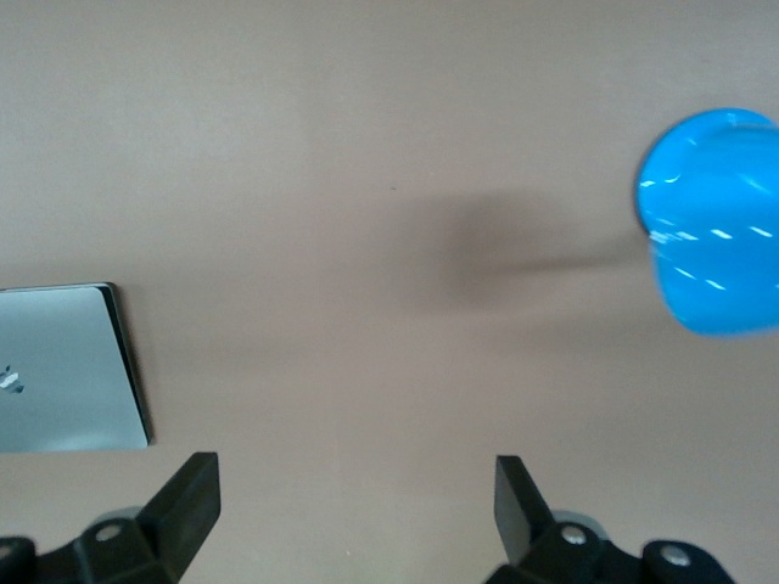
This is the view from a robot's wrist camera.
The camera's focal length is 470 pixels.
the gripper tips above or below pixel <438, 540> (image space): above
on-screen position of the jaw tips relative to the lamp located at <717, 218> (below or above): below
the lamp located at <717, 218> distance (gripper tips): 215 mm
